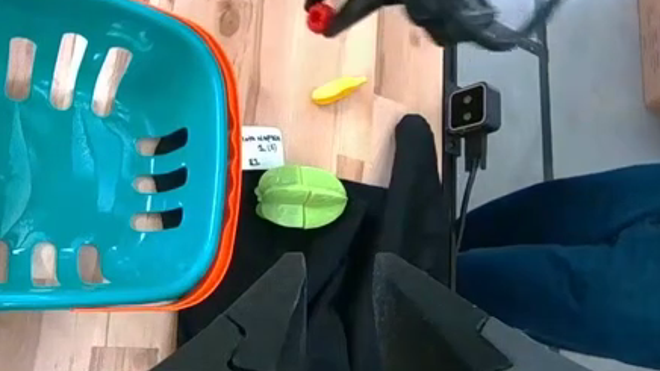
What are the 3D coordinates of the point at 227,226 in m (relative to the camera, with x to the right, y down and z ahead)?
(-0.060, 0.024, 0.284)

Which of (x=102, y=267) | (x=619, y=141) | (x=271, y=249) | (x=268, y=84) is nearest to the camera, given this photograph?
(x=102, y=267)

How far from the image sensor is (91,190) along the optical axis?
32.4cm

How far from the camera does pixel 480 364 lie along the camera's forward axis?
0.062 meters

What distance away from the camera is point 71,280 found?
0.300 metres

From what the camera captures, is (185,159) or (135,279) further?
(185,159)

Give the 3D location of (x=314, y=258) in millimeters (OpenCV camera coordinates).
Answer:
(-13, 58, 393)

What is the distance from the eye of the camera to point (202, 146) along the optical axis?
302mm

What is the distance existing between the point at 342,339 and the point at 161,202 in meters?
0.177

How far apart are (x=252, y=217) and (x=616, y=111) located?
2.886 metres

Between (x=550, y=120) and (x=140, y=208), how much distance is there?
2.324m

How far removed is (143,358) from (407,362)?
296 mm

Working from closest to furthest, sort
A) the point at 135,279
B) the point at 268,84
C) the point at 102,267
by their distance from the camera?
the point at 135,279 → the point at 102,267 → the point at 268,84

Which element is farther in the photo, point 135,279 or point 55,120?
point 55,120

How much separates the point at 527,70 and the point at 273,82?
7.038ft

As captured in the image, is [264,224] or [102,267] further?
[264,224]

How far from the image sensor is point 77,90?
0.324 metres

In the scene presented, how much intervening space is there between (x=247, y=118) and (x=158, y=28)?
0.455 feet

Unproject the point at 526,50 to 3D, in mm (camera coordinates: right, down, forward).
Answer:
(899, -620, 2315)

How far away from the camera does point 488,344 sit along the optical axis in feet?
0.220

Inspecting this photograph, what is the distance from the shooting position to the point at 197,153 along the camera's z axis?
0.304 metres

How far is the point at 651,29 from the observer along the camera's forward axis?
3132 mm

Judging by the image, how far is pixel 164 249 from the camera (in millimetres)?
307
